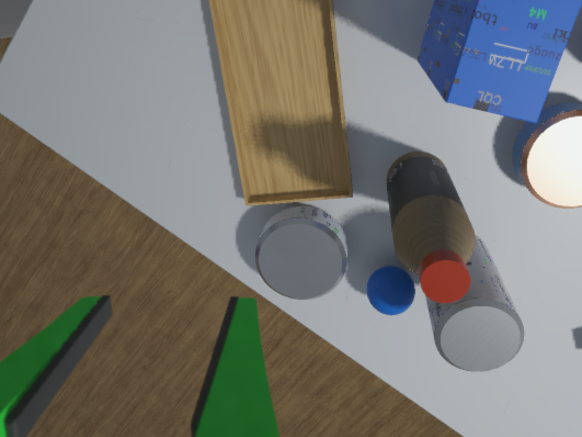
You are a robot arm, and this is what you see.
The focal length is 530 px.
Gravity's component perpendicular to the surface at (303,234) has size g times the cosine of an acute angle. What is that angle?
0 degrees
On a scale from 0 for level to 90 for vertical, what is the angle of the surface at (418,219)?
66 degrees
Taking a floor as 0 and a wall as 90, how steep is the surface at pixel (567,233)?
0 degrees
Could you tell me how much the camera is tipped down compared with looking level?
64 degrees
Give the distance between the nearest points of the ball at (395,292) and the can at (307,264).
0.025 meters
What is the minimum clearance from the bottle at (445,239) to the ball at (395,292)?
0.053 meters
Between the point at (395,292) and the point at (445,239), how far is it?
0.152 meters
